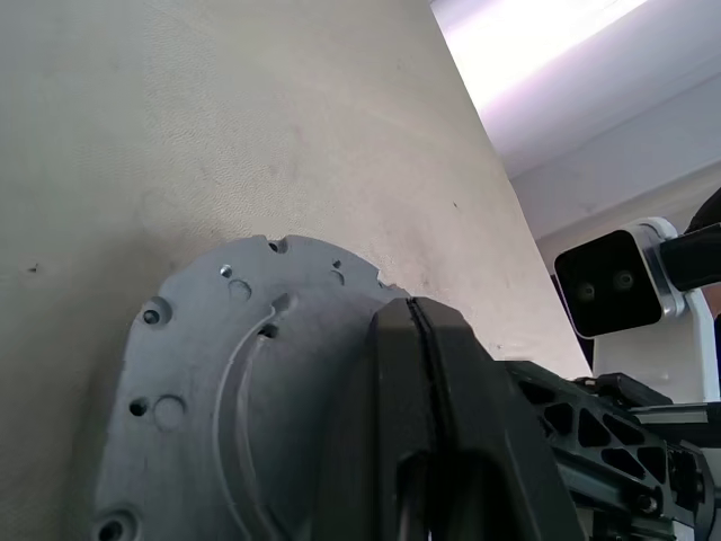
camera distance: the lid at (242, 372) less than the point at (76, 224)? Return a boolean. True
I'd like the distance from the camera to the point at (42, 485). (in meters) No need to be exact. Approx. 0.10 meters
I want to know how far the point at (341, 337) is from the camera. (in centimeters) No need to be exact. Approx. 10 centimeters
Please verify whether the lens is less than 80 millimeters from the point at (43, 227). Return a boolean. False
